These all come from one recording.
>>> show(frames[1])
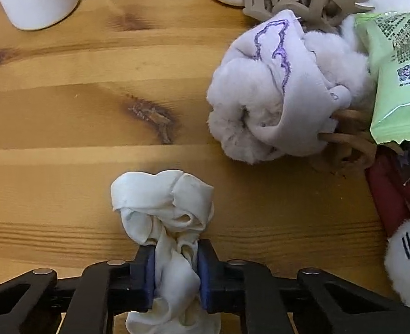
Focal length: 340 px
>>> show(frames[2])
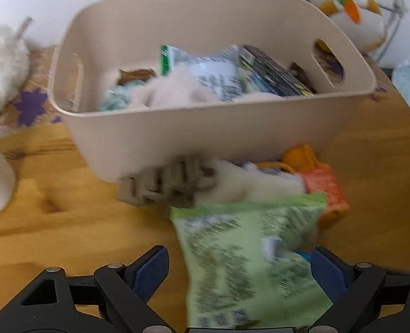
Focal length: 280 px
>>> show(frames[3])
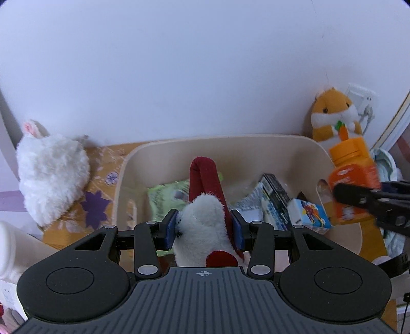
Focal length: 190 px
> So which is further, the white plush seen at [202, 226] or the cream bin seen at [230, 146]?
The cream bin is the more distant one.
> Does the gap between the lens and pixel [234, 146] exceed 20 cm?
yes
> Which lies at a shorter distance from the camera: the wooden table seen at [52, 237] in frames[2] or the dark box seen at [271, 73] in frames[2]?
The wooden table, I think.
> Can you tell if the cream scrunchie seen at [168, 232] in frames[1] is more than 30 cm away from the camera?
no
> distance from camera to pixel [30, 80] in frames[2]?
36.1 cm from the camera.
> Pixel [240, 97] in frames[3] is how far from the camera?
I'd estimate 34.3 cm.
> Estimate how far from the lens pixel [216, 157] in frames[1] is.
19.4 cm.
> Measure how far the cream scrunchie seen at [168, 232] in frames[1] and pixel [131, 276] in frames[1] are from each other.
Just about 3.2 cm.
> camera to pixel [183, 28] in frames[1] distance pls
Its depth is about 23.4 cm.
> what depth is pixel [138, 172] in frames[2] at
Maybe 24.6 cm.
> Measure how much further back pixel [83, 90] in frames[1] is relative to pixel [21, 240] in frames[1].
Depth difference is 3.8 cm.
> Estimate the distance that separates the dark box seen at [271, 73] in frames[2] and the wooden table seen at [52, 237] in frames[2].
~31.0 cm
